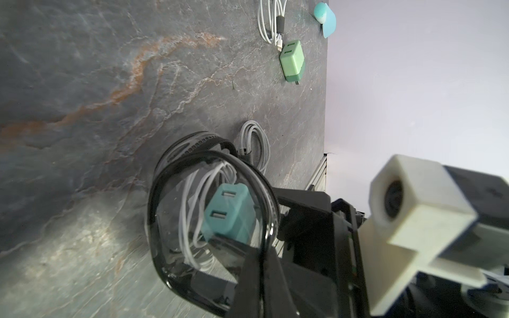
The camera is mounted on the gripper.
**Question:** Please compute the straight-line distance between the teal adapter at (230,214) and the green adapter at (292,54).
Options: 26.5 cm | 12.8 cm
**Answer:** 26.5 cm

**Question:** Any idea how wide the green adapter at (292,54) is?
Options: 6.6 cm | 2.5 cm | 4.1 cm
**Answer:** 4.1 cm

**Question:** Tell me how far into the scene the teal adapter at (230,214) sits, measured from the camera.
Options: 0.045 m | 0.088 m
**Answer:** 0.088 m

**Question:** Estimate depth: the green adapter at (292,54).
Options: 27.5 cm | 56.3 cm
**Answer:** 27.5 cm

